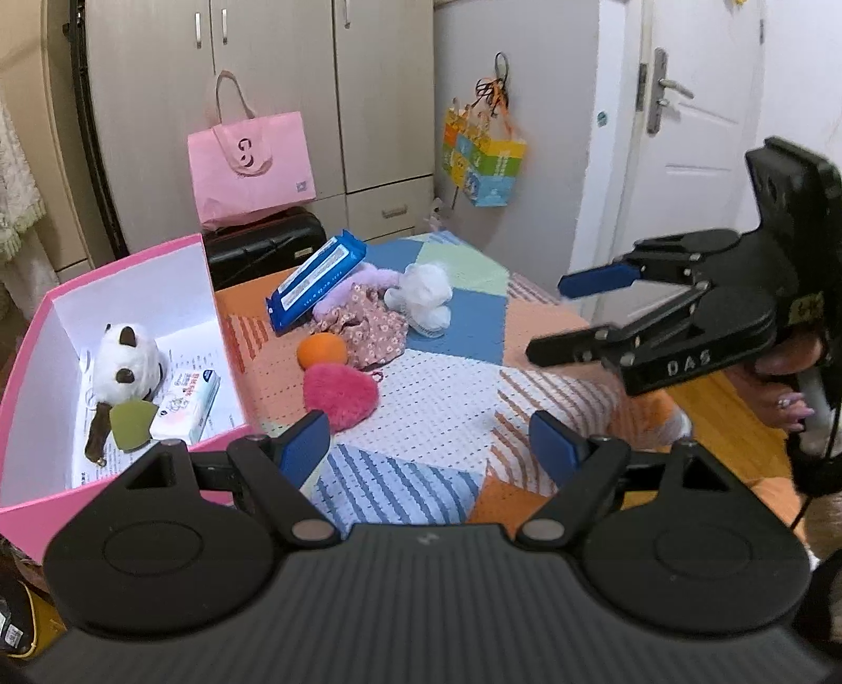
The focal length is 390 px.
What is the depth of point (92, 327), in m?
0.326
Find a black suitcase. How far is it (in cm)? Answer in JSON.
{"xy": [263, 245], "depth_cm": 91.6}
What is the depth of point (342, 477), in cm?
27.2
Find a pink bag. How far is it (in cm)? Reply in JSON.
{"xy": [250, 161], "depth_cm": 87.8}
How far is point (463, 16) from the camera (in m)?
0.941
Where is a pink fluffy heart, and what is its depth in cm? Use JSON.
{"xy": [340, 392], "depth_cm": 29.6}
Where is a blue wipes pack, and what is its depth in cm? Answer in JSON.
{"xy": [316, 279], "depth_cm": 39.8}
